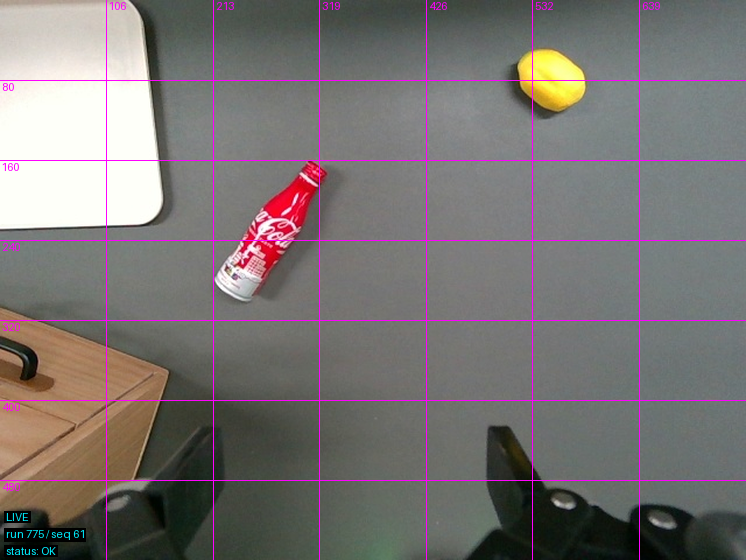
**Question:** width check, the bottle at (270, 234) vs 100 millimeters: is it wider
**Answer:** no

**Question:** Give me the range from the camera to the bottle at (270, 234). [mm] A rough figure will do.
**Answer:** 522 millimeters

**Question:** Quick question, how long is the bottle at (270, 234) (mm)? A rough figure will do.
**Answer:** 189 millimeters

